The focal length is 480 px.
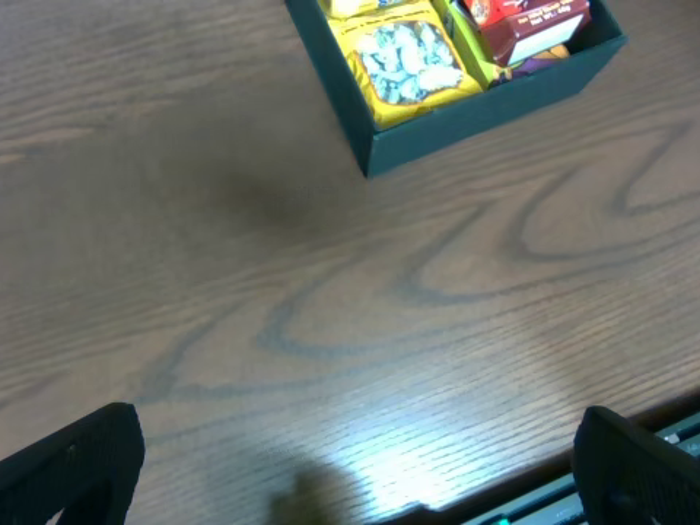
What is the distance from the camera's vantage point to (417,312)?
1.213ft

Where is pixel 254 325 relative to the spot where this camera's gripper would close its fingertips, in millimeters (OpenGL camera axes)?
(-73, -15, -271)

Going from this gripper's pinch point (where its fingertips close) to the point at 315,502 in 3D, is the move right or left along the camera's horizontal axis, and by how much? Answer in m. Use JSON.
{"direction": "left", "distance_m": 0.025}

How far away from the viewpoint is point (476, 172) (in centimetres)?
39.2

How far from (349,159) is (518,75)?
14.8 centimetres

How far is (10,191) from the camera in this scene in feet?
1.257

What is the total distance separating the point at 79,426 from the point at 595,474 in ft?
0.304

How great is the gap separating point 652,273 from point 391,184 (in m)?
0.223

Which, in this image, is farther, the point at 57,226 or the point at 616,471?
the point at 57,226

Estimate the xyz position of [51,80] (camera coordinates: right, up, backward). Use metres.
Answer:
(-0.254, 0.155, -0.402)

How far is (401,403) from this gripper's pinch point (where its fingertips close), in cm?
27.4

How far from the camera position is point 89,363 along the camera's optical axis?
35.8cm

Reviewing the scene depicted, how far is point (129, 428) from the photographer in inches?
3.63

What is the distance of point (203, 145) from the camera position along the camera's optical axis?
39.3cm

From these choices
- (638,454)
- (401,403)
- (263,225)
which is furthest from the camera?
(263,225)

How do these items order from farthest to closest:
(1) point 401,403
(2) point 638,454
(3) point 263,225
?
1. (3) point 263,225
2. (1) point 401,403
3. (2) point 638,454

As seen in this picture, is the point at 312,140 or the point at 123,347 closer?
the point at 123,347

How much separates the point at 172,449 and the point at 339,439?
12.3 cm

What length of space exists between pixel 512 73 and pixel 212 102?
246 mm

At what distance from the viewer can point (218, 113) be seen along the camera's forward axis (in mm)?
399

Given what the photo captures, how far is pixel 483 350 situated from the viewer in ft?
1.197

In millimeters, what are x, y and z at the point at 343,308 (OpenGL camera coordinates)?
(-5, -36, -369)

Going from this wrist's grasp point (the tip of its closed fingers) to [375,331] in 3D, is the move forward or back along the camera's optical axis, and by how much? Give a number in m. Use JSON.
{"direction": "forward", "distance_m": 0.271}

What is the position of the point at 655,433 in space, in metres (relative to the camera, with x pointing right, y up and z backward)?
(0.226, -0.127, -0.344)

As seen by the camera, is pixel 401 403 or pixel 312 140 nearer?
pixel 401 403

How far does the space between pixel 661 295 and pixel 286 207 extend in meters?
0.310

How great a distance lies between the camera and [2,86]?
1.314 feet
